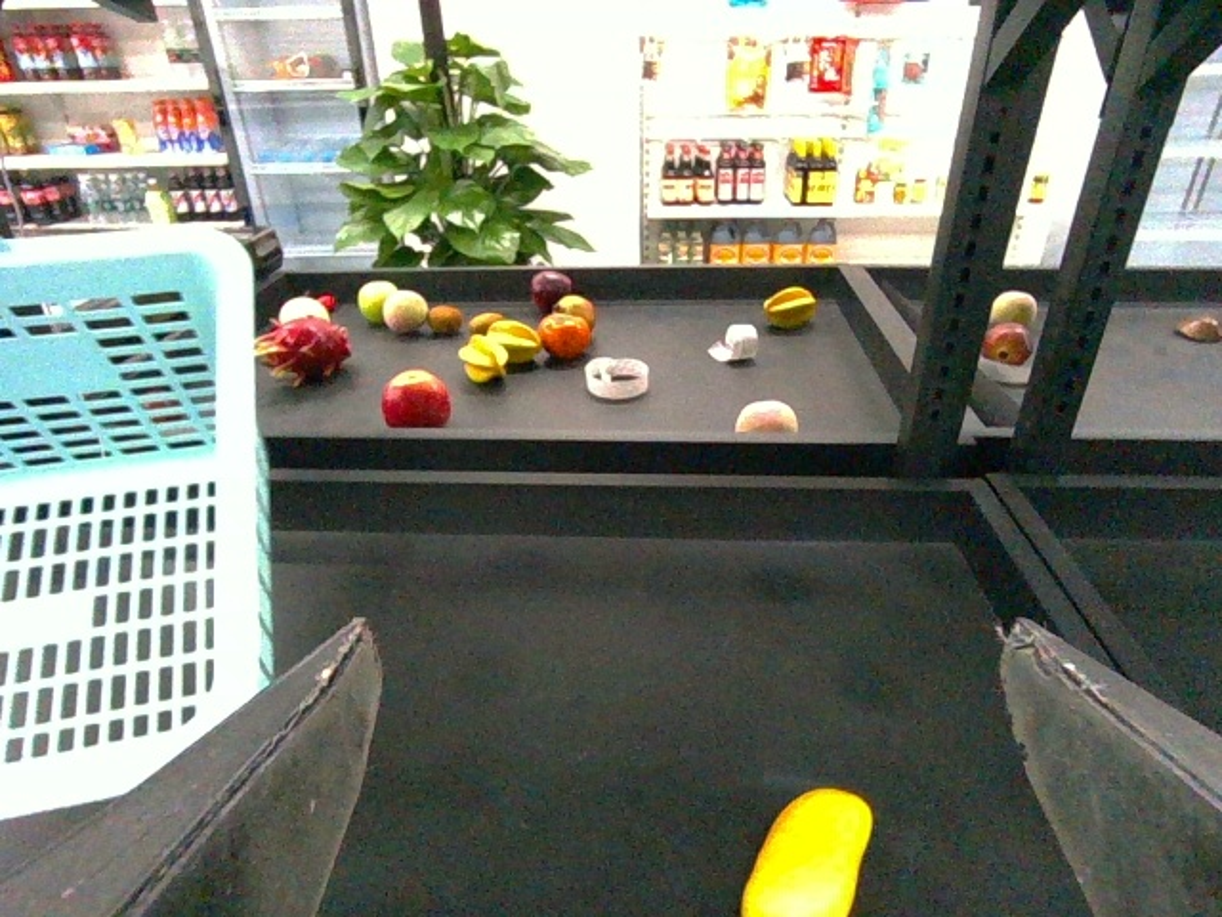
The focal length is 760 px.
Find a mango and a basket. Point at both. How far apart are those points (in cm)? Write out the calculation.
Mango: at (808, 856), depth ≈ 47.7 cm
Basket: at (115, 533), depth ≈ 47.0 cm
Gap in the image plane ≈ 48.0 cm
Depth gap = 47.7 − 47.0 = 0.7 cm
Straight-line distance = √(gap in the image plane² + depth gap²) = √(48.0² + 0.7²) = 48.0 cm
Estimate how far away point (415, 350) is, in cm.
130.5
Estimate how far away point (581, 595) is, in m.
0.76
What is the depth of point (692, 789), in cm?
57.1
